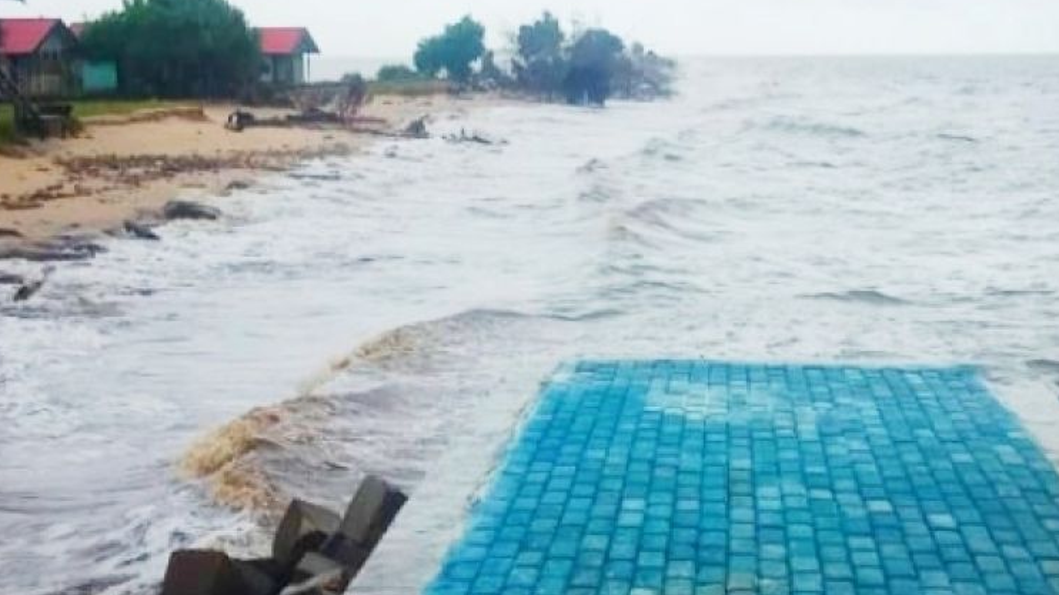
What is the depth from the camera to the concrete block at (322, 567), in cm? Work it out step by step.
Edges: (295, 570), (342, 566)
Physical span across the line of sight ≈ 23.3 cm
Span in the image = √((342 - 295)² + (570 - 566)²) = 47 px
Focal length ≈ 1350 px
Depth = focal length × physical span / span in the image = 1350 × 23.3 / 47 = 669.3 cm
